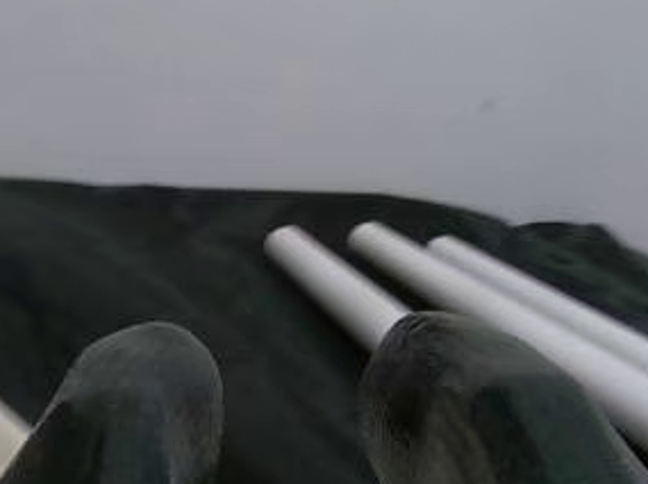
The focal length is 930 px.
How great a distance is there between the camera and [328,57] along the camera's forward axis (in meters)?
0.810

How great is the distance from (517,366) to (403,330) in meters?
0.016

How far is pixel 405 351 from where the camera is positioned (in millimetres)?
87

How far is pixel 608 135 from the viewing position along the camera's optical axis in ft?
3.016

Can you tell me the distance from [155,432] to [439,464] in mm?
24

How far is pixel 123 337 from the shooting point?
0.301 ft

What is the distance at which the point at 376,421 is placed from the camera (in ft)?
0.306

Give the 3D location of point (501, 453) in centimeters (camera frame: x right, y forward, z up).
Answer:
(1.3, 6.9, -1.6)

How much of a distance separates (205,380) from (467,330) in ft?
0.088

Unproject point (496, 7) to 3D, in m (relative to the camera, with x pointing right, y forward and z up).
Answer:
(0.149, 0.851, 0.204)

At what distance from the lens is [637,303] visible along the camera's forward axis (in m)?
0.826

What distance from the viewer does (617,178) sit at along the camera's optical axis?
939 millimetres

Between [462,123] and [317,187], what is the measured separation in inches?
5.77

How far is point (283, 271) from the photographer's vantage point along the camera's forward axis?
69.5cm

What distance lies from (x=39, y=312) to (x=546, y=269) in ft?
1.638

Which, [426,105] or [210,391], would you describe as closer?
[210,391]

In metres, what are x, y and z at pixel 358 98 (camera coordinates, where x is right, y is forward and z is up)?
(0.028, 0.828, 0.124)

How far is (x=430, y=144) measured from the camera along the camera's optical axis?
861mm

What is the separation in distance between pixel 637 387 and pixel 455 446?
0.508 metres
